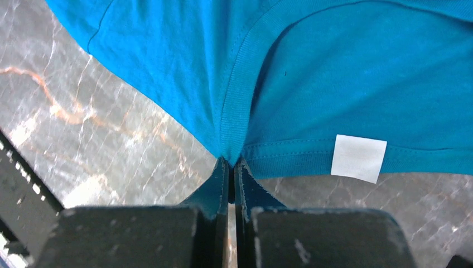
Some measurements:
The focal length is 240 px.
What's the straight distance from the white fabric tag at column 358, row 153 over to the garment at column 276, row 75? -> 6.5cm.
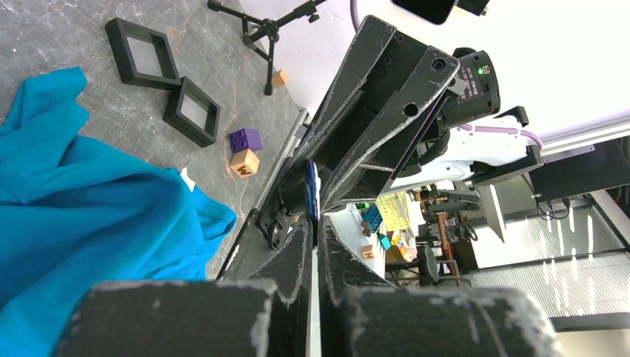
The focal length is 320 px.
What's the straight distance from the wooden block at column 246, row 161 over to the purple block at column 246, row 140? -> 3.5cm.
